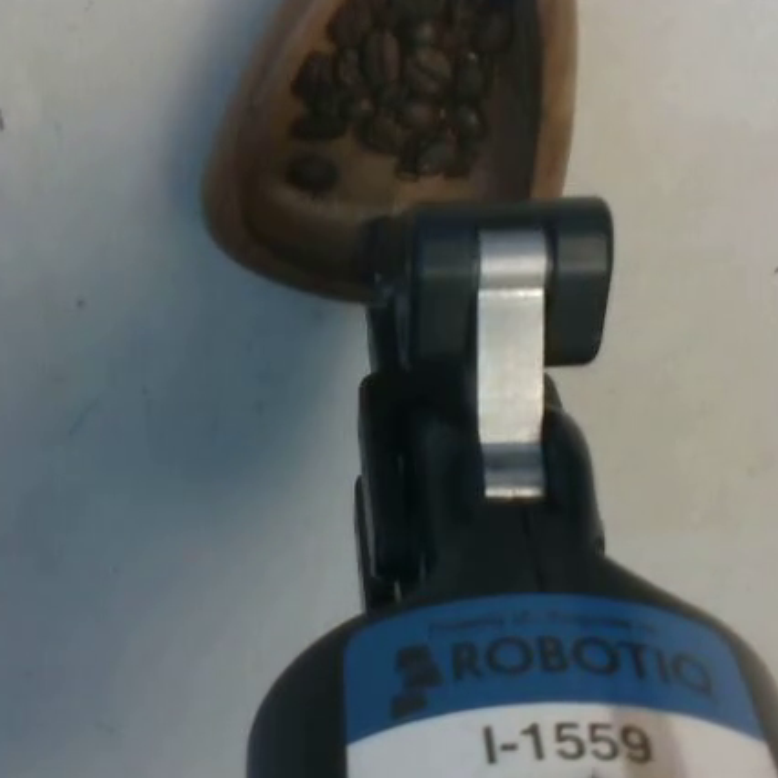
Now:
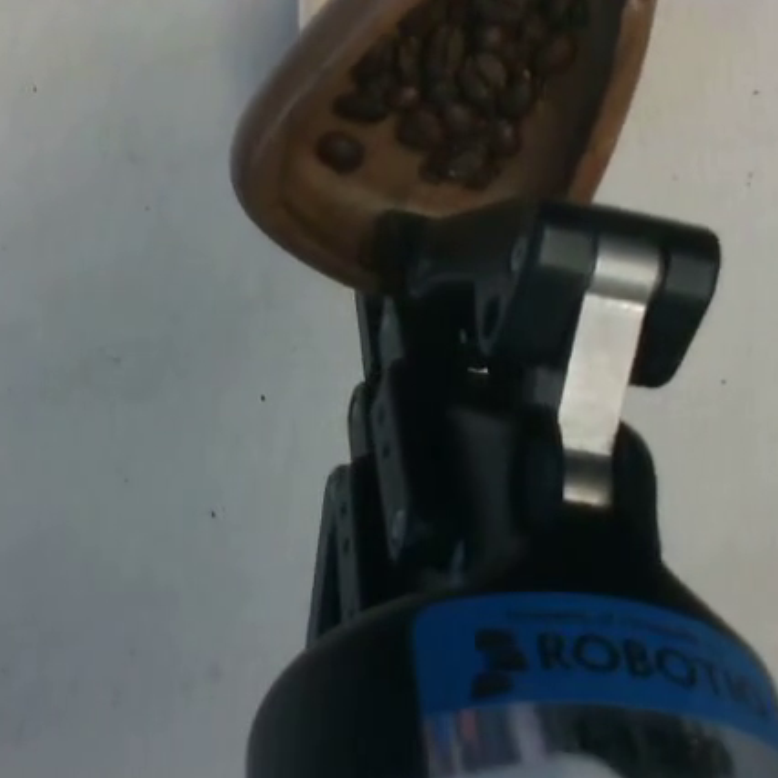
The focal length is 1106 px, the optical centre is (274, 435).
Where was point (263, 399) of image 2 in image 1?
out of view
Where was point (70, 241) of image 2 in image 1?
out of view
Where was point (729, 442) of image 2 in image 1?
out of view
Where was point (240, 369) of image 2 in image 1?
out of view
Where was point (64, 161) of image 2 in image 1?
out of view
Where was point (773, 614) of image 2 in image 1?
out of view
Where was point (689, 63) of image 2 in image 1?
out of view
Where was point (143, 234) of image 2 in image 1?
out of view
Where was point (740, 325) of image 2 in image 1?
out of view
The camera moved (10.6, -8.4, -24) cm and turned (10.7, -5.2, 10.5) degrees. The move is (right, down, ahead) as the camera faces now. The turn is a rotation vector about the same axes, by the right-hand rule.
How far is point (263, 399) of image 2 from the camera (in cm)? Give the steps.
Same point in image 1: out of view, so can't triangulate
Depth by eye ≈ 48.2 cm
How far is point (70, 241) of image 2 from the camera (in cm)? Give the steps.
Same point in image 1: out of view, so can't triangulate
Depth by eye ≈ 44.8 cm
